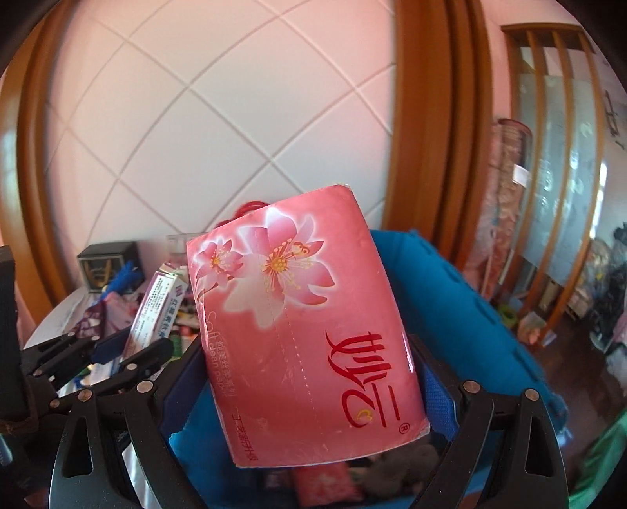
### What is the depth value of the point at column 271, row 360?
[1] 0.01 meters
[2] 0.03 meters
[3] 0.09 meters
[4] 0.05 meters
3

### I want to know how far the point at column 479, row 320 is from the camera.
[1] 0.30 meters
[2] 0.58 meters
1

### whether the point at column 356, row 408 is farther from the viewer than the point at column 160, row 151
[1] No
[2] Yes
1

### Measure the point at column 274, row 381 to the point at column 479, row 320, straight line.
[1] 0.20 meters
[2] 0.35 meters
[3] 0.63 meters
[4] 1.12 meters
2

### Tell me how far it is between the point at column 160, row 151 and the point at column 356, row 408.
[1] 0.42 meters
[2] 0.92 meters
2

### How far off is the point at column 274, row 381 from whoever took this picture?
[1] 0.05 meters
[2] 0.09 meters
2

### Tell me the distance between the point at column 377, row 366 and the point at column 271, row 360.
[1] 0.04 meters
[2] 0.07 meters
1

